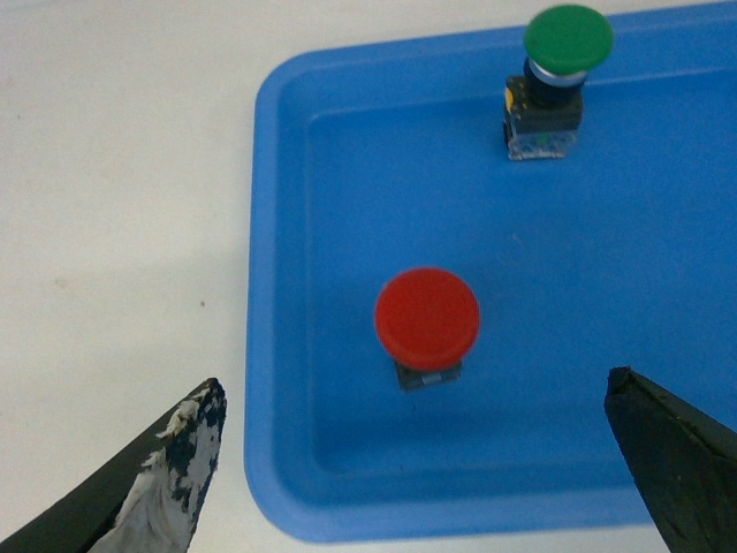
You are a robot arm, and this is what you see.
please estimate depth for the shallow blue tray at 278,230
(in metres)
0.238 m
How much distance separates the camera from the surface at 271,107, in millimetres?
262 mm
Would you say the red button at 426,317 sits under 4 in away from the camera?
No
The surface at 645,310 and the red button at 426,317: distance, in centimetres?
13.6 cm
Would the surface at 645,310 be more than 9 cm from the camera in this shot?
Yes
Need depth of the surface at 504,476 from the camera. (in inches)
8.3 in
